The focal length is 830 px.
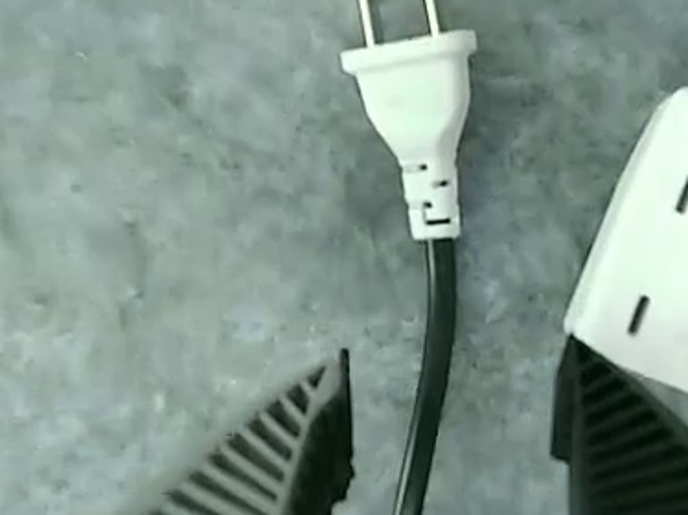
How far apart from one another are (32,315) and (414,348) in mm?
80

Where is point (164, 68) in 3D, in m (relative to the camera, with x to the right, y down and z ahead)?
(-0.037, -0.039, 0.175)

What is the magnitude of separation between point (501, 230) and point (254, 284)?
0.167ft

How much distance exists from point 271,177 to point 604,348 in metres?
0.074

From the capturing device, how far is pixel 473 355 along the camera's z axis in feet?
0.531

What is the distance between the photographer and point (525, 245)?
159 mm

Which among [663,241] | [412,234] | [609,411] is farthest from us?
[412,234]

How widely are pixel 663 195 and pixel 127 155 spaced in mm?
107

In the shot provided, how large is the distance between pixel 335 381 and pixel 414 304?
48 millimetres

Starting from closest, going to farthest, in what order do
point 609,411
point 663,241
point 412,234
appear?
point 609,411
point 663,241
point 412,234

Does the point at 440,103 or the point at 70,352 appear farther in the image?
the point at 70,352

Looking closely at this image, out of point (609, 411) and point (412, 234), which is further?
point (412, 234)

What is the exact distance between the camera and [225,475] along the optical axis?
10.0 cm

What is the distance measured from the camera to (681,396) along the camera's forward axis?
6.07 inches

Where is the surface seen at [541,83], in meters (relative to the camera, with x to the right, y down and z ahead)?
(0.039, -0.034, 0.158)

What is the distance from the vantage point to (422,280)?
0.537 feet

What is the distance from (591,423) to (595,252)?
0.050 meters

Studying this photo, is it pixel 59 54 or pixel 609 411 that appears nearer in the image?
pixel 609 411

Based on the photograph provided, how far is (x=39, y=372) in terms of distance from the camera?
0.180 meters

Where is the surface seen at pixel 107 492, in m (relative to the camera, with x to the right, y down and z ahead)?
(-0.048, 0.048, 0.178)

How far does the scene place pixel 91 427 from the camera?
0.584 feet

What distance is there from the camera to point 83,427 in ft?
0.585

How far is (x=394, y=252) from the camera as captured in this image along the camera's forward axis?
0.165 m
